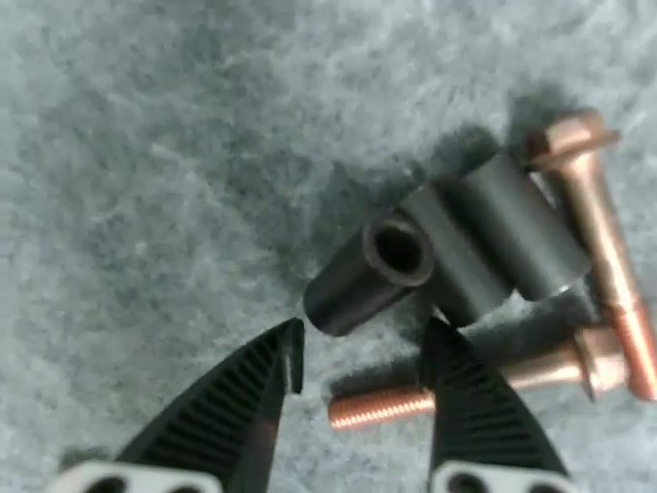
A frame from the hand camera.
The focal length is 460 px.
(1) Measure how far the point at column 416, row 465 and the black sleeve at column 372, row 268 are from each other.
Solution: Approx. 0.070 m
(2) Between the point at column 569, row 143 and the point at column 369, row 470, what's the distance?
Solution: Approx. 0.102 m
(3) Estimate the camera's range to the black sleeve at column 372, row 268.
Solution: Approx. 0.095 m
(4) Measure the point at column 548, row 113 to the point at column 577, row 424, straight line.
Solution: Approx. 0.081 m
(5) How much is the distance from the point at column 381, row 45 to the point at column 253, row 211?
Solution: Approx. 0.054 m
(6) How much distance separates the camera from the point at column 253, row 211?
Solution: Approx. 0.126 m
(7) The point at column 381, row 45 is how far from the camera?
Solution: Approx. 0.116 m
